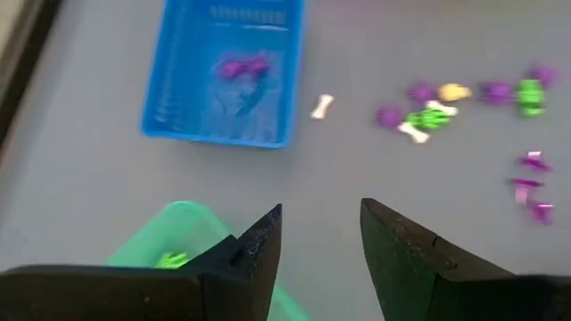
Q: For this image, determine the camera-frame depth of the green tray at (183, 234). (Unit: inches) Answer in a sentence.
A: From the viewpoint of this photo, the green tray at (183, 234) is 9.8 inches away.
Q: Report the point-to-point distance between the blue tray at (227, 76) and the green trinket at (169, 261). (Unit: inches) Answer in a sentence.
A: distance from the blue tray at (227, 76) to the green trinket at (169, 261) is roughly 6.8 inches
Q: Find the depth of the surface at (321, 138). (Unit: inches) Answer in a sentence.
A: The camera is separated from the surface at (321, 138) by 10.5 inches.
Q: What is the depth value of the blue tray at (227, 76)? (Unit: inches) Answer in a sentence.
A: The image puts the blue tray at (227, 76) at a depth of 10.9 inches.
